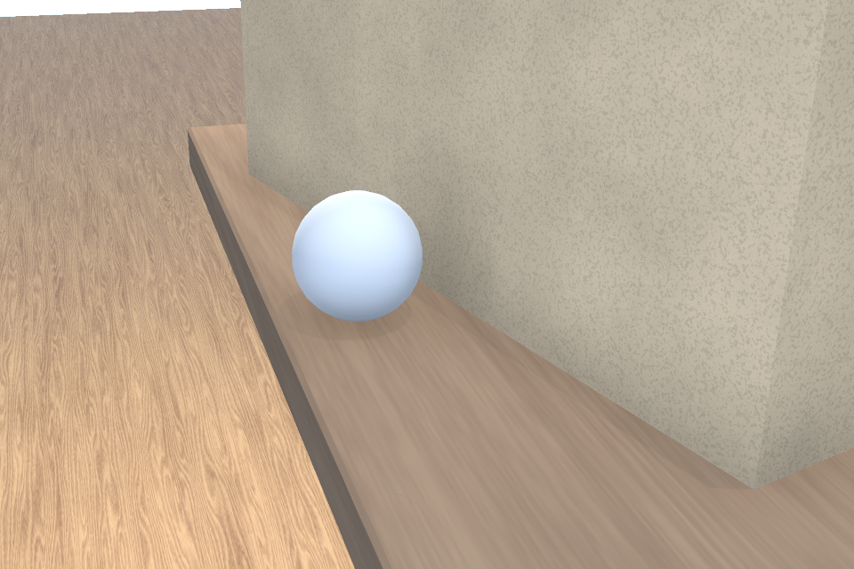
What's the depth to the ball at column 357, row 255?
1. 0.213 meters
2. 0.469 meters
2
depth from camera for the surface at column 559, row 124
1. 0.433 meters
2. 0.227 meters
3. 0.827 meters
1
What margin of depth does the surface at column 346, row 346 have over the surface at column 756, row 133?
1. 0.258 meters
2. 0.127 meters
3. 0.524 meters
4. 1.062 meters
2
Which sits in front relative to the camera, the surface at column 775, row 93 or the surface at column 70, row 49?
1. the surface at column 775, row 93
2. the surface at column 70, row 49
1
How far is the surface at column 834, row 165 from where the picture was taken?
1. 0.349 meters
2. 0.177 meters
1
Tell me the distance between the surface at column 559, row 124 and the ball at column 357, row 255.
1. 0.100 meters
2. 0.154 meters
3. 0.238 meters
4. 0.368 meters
1
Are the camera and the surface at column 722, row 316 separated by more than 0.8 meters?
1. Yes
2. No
2
